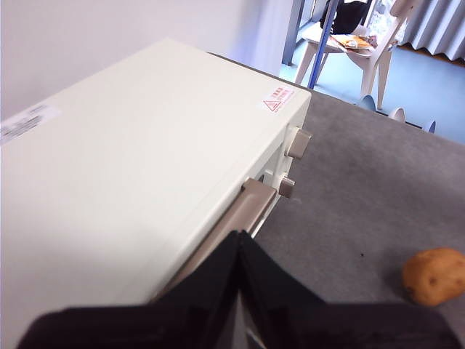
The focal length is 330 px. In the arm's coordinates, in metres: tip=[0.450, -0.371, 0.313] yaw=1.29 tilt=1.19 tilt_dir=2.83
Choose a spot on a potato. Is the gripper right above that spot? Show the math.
Potato: pixel (433, 274)
Spot straight below the gripper: (231, 342)
Error right in the image ≈ 0.246 m
Error up in the image ≈ 0.137 m
Image right, in the arm's axes = (cos(yaw), sin(yaw)) = (cos(1.29), sin(1.29)) = (0.277, 0.961)
Image up, in the arm's axes = (-sin(yaw), cos(yaw)) = (-0.961, 0.277)
Move = error right · image right + error up · image up = 0.246 · (0.277, 0.961) + 0.137 · (-0.961, 0.277) = (-0.064, 0.274) m
Goal = tip + move = (0.450, -0.371) + (-0.064, 0.274) = (0.386, -0.097) m
Length of the move = √((-0.064)² + 0.274²) = 0.281 m
Lined up (within 0.02 m)? 0.281 ≥ 0.02, so no
